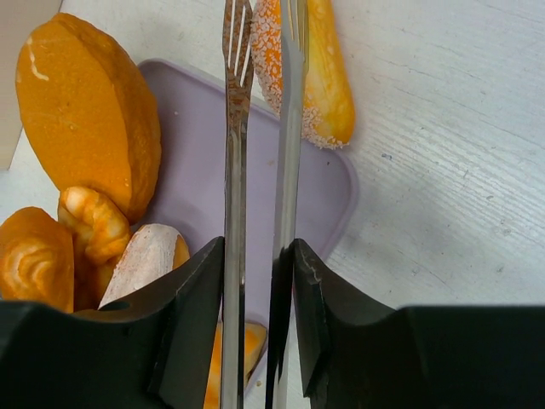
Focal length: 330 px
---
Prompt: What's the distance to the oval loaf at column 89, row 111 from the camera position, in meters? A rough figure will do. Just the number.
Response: 0.22

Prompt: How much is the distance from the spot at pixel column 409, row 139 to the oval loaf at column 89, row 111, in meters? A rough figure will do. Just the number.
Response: 0.21

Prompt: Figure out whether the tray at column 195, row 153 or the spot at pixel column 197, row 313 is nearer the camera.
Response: spot at pixel column 197, row 313

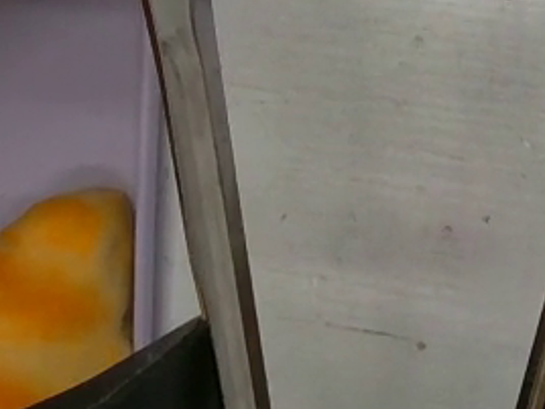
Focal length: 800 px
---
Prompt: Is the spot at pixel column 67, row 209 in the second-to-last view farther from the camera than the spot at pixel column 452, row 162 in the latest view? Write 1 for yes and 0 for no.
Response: 1

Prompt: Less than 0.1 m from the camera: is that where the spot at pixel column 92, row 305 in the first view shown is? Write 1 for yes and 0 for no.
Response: 0

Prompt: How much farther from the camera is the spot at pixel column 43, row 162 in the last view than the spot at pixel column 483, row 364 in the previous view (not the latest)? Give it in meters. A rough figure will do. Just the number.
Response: 0.21

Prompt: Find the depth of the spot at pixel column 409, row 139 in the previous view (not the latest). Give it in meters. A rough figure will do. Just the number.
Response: 0.21

